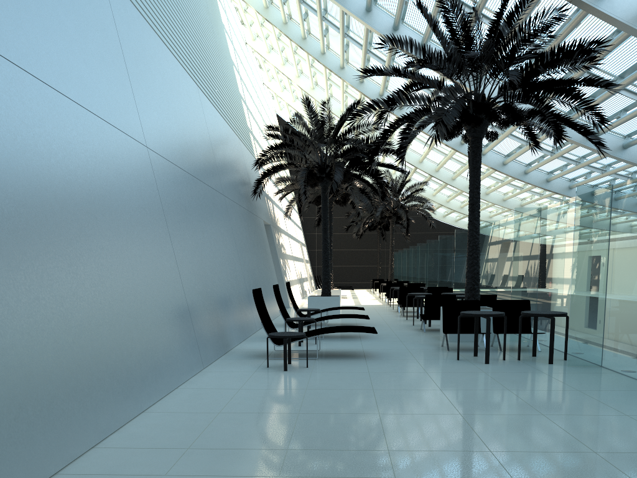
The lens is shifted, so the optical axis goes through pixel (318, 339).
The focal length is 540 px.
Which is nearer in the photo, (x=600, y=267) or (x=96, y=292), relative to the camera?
(x=96, y=292)

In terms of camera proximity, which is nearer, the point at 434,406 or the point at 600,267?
the point at 434,406

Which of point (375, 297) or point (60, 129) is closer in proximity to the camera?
point (60, 129)

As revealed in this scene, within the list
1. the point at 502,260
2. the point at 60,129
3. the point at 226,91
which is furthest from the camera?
the point at 226,91

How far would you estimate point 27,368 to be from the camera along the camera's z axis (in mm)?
3864

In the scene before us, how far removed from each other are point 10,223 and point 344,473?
122 inches

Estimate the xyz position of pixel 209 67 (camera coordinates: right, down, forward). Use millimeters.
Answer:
(-2958, -7419, 14777)

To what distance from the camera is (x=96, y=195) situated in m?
5.66

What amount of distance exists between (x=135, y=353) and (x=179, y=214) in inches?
140

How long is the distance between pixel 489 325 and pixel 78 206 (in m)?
5.92

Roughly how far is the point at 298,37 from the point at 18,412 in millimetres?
22202

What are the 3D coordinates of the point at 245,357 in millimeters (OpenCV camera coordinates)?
(-1235, 297, 9162)

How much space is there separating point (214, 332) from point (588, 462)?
642 centimetres

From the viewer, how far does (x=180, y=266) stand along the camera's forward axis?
805 cm

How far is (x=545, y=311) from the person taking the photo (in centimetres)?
879

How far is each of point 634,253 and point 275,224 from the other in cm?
1711

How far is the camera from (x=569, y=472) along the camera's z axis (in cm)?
390

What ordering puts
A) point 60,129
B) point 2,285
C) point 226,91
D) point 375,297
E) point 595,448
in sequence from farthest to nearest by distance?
point 375,297
point 226,91
point 60,129
point 595,448
point 2,285

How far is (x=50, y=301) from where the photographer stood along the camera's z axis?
14.3 ft

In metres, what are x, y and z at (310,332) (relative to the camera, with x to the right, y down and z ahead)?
(-0.15, -0.14, 9.53)

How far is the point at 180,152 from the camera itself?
9.53 meters

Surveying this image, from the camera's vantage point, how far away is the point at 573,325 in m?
8.05

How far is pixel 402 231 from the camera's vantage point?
134 feet
